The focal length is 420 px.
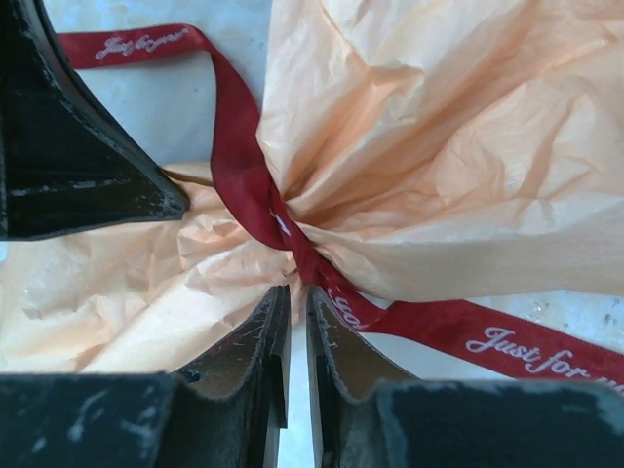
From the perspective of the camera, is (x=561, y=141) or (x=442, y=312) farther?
(x=442, y=312)

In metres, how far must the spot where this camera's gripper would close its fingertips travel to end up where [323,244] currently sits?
0.024

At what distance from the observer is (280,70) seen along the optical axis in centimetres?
14.1

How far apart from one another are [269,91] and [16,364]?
0.188m

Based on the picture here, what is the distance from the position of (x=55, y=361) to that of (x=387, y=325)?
0.534 ft

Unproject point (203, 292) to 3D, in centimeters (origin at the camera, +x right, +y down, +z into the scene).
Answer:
(-4.4, 2.3, 16.9)

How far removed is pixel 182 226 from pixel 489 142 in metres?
0.142

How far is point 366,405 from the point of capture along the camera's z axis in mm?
39

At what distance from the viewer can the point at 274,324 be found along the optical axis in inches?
4.23

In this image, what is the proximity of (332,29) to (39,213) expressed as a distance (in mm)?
135

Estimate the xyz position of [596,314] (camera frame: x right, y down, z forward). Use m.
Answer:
(0.117, 0.033, 0.173)

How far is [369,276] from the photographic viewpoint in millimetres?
160

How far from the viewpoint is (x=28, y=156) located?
0.156 metres

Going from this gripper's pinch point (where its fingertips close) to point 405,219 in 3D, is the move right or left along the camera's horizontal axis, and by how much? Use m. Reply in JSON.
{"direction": "right", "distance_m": 0.042}

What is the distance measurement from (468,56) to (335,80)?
41 millimetres

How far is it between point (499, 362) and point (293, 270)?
9.8 centimetres

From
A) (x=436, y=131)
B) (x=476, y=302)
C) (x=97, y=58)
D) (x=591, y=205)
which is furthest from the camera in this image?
(x=97, y=58)

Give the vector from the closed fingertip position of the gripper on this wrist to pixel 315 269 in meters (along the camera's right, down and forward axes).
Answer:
(0.007, -0.007, 0.019)

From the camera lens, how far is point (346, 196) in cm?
16.8

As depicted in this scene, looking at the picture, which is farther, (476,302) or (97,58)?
(97,58)

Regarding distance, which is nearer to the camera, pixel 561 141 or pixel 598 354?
pixel 561 141

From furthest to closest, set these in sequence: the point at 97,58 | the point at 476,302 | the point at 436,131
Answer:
the point at 97,58
the point at 476,302
the point at 436,131

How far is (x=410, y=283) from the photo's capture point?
0.511 feet

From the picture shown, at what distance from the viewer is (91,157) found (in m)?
0.172

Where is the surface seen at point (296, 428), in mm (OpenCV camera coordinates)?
(-8, 96, 208)

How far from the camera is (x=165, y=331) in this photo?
6.70 inches

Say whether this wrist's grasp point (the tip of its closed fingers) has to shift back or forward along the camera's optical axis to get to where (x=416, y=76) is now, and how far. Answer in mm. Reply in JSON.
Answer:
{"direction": "back", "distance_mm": 22}
